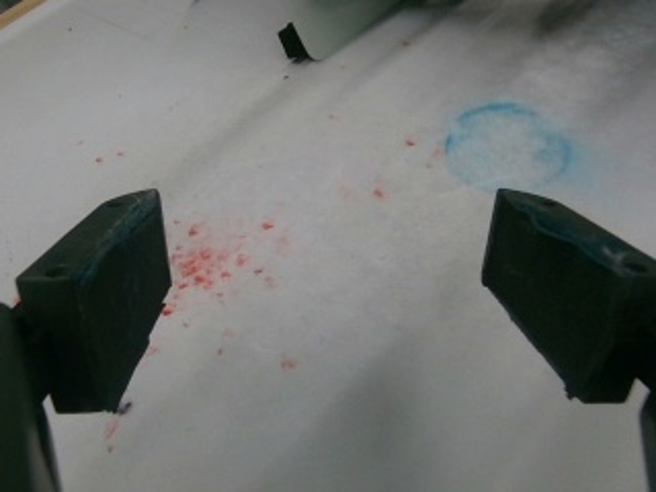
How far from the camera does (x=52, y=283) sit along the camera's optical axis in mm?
68

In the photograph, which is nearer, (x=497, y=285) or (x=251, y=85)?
(x=497, y=285)

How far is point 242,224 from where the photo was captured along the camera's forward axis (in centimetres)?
18.5

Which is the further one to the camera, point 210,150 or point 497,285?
point 210,150

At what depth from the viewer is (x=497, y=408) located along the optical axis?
129 millimetres

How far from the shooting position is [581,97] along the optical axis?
0.617ft

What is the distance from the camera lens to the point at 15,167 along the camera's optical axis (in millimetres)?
240

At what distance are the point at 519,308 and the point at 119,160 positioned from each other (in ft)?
0.668

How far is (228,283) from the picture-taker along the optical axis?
0.169m

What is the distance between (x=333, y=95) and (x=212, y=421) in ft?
0.517

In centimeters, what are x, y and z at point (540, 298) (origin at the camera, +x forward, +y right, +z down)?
(9.1, 4.2, 1.0)

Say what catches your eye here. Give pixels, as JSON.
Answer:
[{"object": "blue ring stain", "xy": [507, 144]}]

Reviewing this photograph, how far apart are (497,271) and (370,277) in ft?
0.200

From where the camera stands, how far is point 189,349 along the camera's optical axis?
6.17 inches

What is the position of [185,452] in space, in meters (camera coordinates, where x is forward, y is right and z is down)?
(0.137, -0.045, 0.065)

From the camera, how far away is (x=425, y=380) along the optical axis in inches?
5.37

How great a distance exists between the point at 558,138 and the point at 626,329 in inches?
4.89

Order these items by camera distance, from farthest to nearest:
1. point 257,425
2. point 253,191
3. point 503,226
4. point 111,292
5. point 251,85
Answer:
point 251,85 → point 253,191 → point 257,425 → point 503,226 → point 111,292
